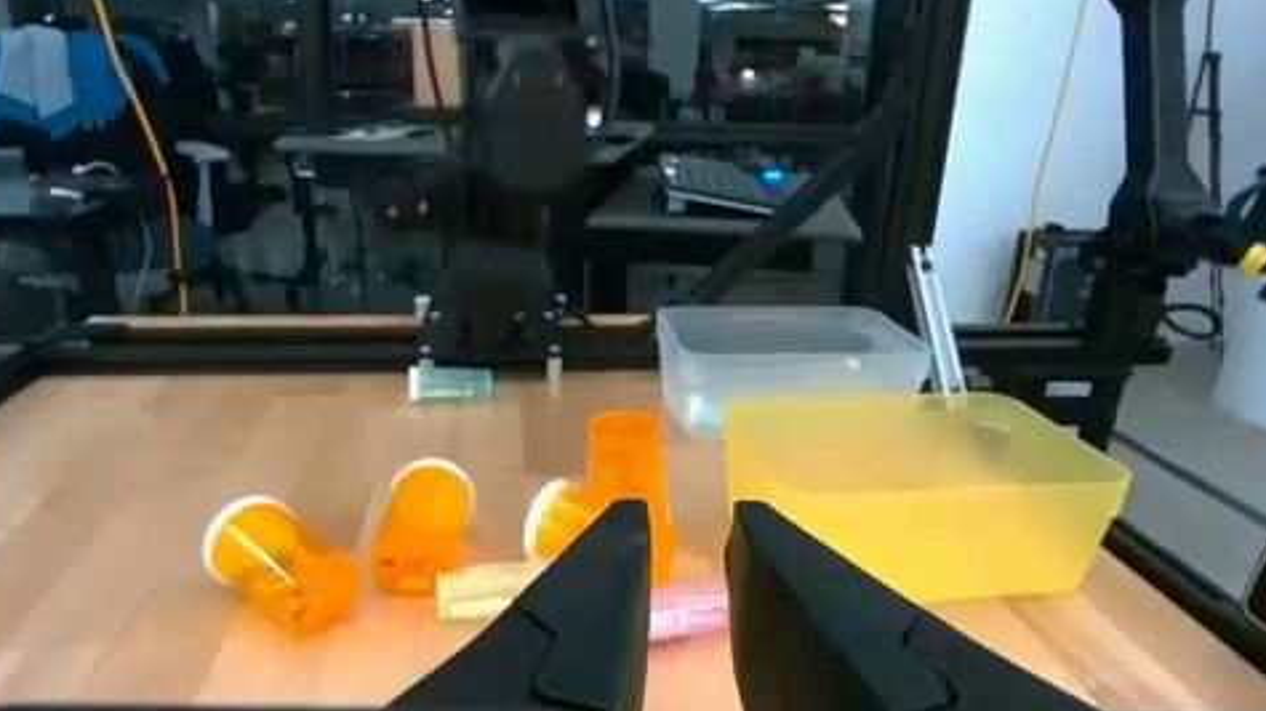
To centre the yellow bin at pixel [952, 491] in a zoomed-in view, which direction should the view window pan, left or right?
right
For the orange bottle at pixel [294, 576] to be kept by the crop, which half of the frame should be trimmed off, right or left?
right
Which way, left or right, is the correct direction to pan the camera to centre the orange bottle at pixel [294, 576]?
left
